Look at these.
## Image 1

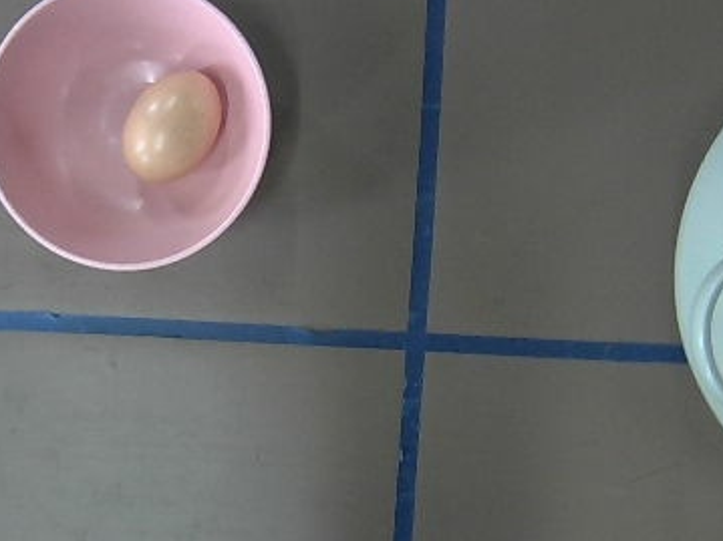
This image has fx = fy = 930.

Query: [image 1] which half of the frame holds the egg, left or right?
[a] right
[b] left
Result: [b] left
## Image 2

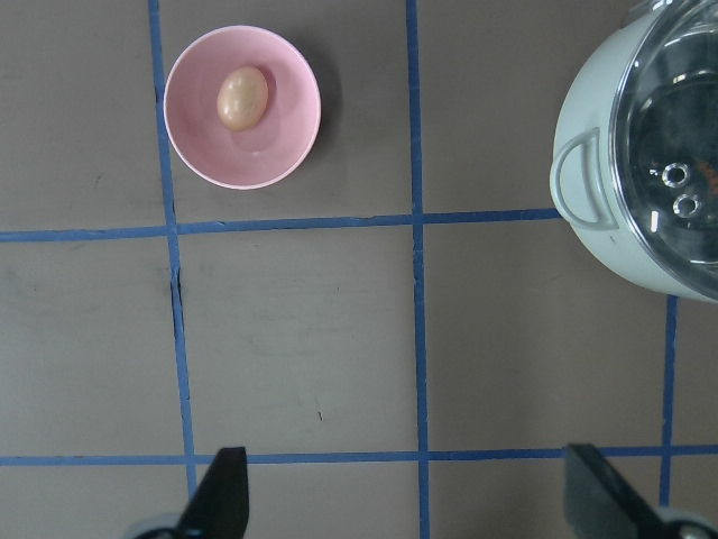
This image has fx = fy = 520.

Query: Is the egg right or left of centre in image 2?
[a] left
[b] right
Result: [a] left
